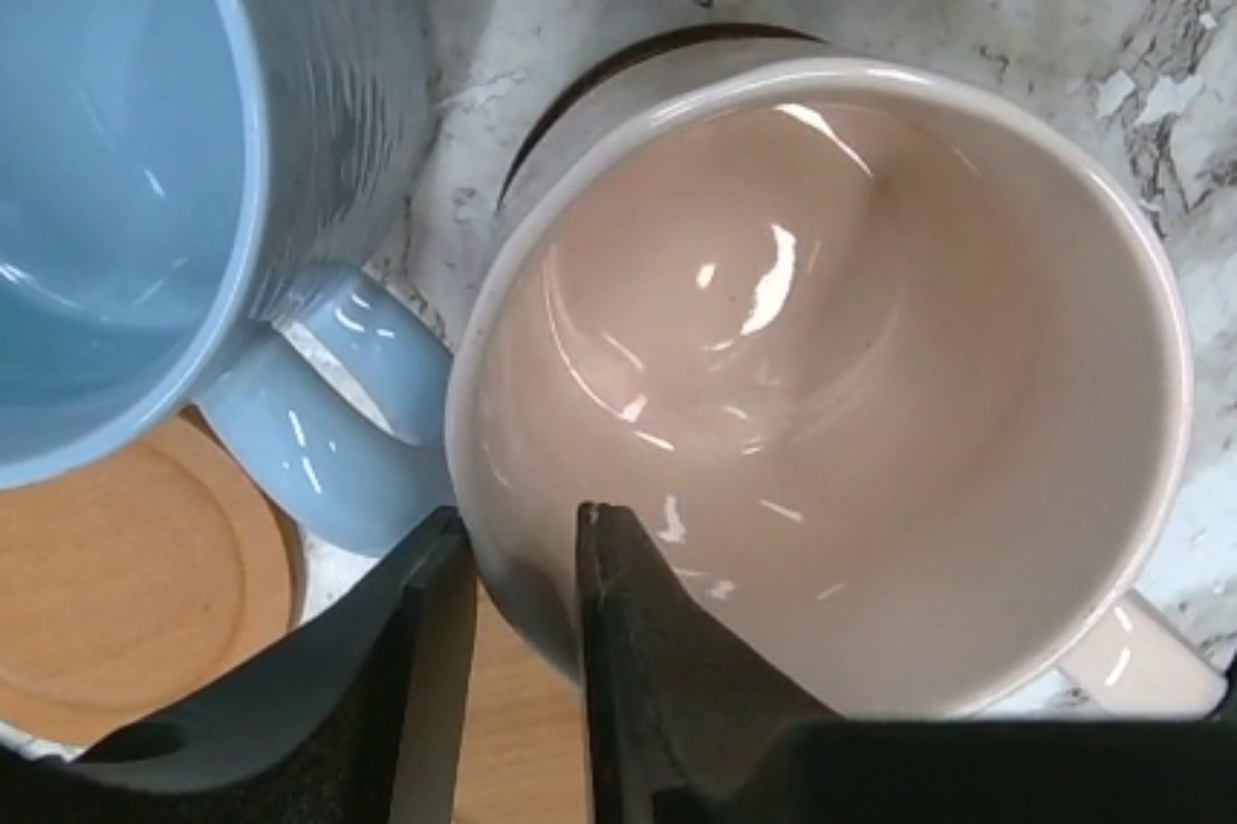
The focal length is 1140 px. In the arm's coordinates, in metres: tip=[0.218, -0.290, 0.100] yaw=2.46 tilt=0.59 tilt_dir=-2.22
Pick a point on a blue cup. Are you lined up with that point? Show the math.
Blue cup: pixel (39, 47)
Spot straight below the gripper: (525, 529)
Error right in the image ≈ -0.090 m
Error up in the image ≈ 0.061 m
Image right, in the arm's axes = (cos(yaw), sin(yaw)) = (cos(2.46), sin(2.46)) = (-0.777, 0.630)
Image up, in the arm's axes = (-sin(yaw), cos(yaw)) = (-0.630, -0.777)
Move = error right × image right + error up × image up = -0.090 × (-0.777, 0.630) + 0.061 × (-0.630, -0.777) = (0.032, -0.104) m
Target = tip + move = (0.218, -0.290) + (0.032, -0.104) = (0.250, -0.394) m
Length of the move = √(0.032² + (-0.104)²) = 0.109 m
Lined up (within 0.02 m)? 0.109 ≥ 0.02, so no
